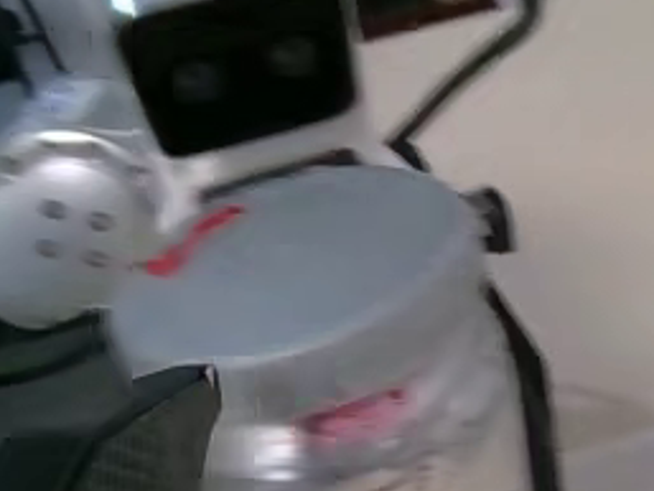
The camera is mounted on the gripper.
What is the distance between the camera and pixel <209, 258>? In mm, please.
148 mm from the camera.
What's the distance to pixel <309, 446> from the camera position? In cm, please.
Depth: 12.7 cm.
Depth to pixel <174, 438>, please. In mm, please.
I'd estimate 93 mm.
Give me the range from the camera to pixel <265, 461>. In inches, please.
Close to 5.1 in.
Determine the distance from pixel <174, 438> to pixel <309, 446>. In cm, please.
Estimated: 3.7 cm.
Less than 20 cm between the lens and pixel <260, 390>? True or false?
True.
